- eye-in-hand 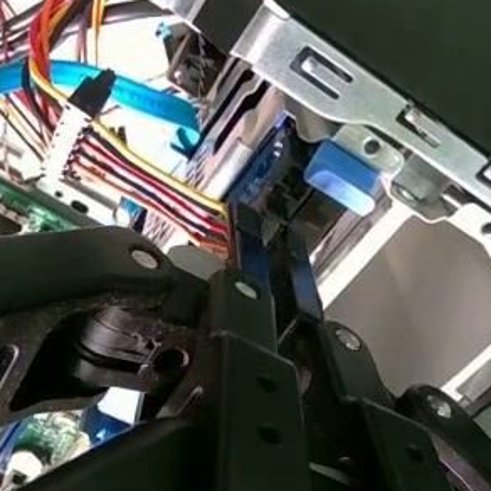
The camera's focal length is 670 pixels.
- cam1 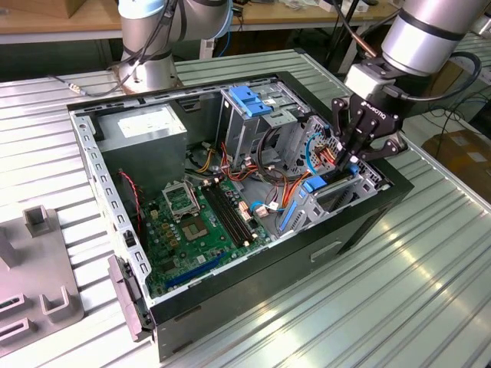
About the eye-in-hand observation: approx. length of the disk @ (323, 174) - 0.7 in
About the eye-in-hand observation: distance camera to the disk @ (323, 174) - 5.8 in
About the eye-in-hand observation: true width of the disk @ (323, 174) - 0.4 in
